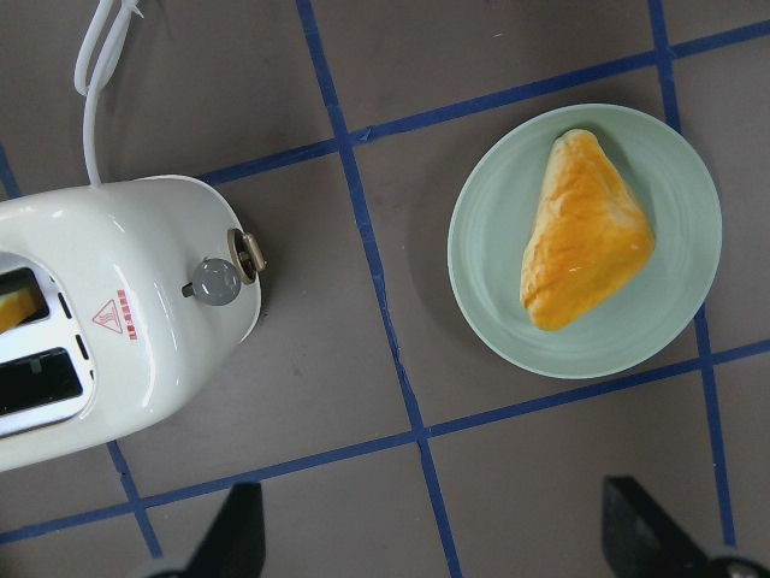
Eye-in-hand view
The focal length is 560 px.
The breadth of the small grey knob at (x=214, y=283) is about 24 millimetres.
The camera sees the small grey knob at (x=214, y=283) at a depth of 281 millimetres.
